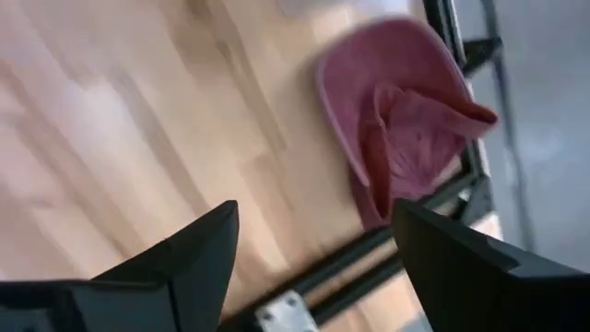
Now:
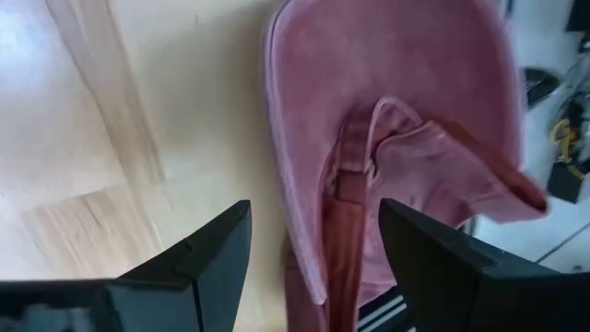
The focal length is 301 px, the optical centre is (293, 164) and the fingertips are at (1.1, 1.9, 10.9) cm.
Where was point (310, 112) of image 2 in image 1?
[343, 101]
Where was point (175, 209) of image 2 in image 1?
[294, 161]
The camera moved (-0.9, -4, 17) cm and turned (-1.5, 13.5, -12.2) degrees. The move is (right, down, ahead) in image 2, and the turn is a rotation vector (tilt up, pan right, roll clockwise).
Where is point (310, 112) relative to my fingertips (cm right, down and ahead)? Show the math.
Same point in image 1: (343, 101)
Lens distortion: small, but there's too little parallax to triangulate reliably
Estimated depth ≈ 13.9 cm
Right of the camera = (x - centre x) × depth / focal length = (310 - 293) × 13.9 / 301 = 0.8 cm
Down from the camera = (y - centre y) × depth / focal length = (112 - 164) × 13.9 / 301 = -2.4 cm
From the fingertips = (right, down, depth) - fingertips = (0.8, -2.4, 13.9) - (1.1, 1.9, 10.9) = (-0.3, -4.3, 3.0) cm
Between the fingers? no
